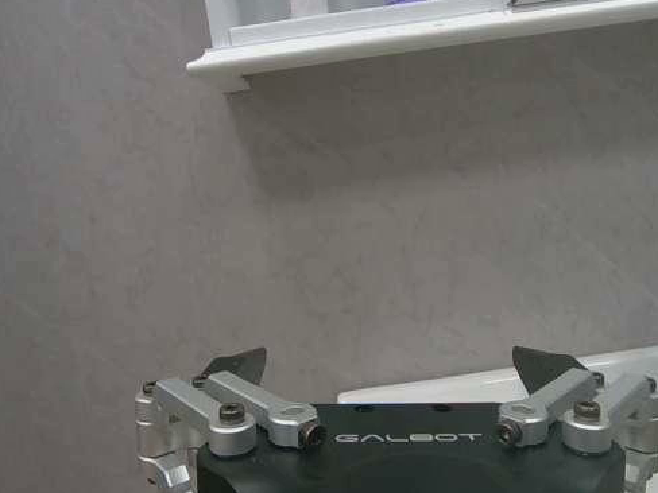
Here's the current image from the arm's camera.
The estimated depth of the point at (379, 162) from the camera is 60 cm.
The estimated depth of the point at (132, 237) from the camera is 63 cm.
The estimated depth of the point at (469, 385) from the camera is 62 cm.
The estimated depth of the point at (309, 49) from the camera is 46 cm.
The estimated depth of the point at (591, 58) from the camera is 57 cm.
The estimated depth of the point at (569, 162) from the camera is 59 cm.
